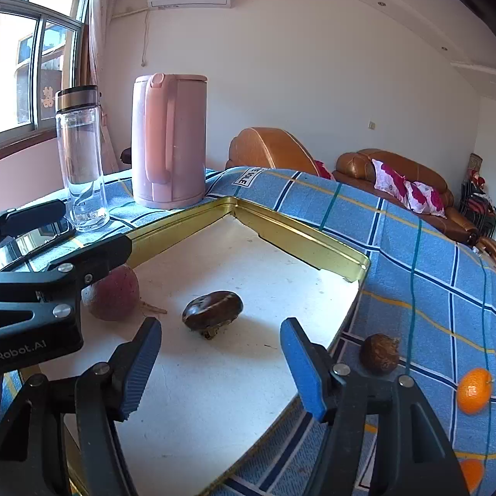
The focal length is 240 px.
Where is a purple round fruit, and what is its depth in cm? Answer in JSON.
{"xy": [114, 296], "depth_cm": 16.4}
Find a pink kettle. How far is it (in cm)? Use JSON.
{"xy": [170, 141], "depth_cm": 30.1}
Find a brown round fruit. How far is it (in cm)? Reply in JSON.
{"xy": [379, 353], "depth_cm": 14.9}
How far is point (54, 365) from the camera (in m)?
0.139
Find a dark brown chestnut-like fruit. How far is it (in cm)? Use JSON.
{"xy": [212, 309], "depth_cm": 15.8}
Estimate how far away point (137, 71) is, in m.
1.681
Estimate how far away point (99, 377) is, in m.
0.069
